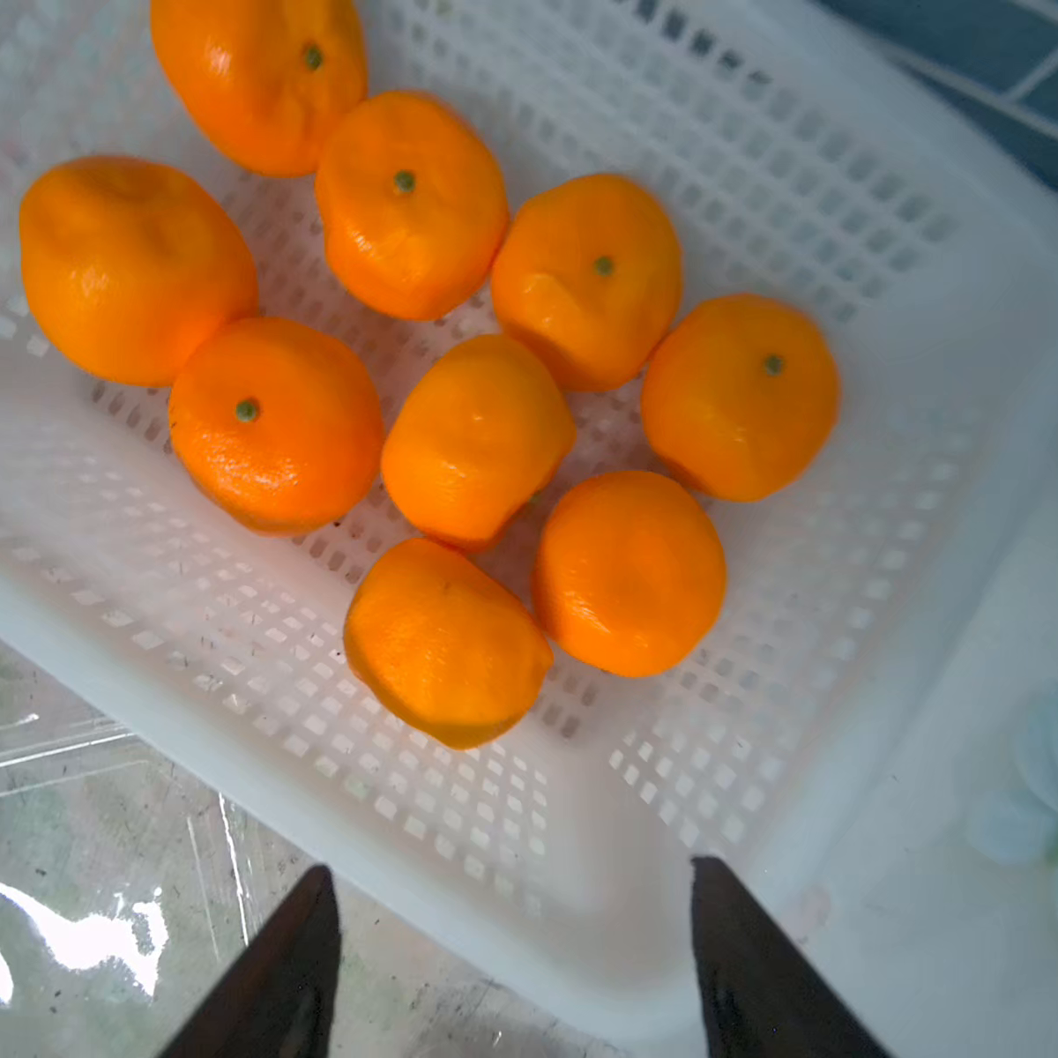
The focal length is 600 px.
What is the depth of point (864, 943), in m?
0.277
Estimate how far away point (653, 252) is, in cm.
22.0
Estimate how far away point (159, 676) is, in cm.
16.7
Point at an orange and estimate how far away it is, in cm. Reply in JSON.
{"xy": [136, 258], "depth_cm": 19.9}
